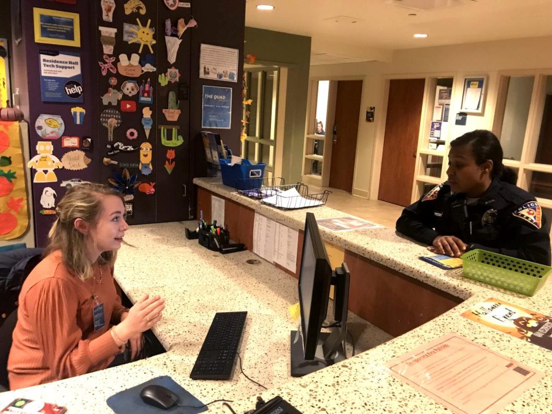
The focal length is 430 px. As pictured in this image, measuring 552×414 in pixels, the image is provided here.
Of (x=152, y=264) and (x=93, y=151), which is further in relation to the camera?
(x=93, y=151)

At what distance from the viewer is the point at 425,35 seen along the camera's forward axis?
5359 millimetres

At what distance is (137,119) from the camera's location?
8.29 feet

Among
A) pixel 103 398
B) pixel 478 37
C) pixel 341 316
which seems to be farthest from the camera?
pixel 478 37

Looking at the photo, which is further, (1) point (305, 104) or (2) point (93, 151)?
(1) point (305, 104)

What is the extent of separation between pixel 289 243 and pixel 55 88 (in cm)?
150

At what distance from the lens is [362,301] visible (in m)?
1.64

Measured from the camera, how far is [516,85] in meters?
5.69

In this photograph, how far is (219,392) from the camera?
1.13 metres

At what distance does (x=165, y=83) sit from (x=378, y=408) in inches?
89.4

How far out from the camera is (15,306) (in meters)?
1.44

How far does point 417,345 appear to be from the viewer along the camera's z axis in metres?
1.00

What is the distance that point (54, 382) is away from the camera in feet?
3.63

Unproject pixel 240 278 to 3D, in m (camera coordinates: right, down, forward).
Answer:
(-0.16, 0.32, 1.94)

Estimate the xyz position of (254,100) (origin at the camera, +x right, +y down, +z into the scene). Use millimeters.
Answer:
(-375, -1839, 7406)

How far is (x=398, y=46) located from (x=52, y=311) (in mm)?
6381

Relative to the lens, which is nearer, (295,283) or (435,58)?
(295,283)

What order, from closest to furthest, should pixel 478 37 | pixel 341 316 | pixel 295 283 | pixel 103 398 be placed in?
pixel 103 398 → pixel 341 316 → pixel 295 283 → pixel 478 37

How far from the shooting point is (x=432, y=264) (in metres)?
1.45

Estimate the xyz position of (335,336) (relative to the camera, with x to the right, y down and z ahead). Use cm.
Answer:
(18, 39, 131)

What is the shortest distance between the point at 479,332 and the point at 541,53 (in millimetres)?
5270

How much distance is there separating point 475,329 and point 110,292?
3.92 feet

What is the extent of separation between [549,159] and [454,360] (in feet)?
18.1
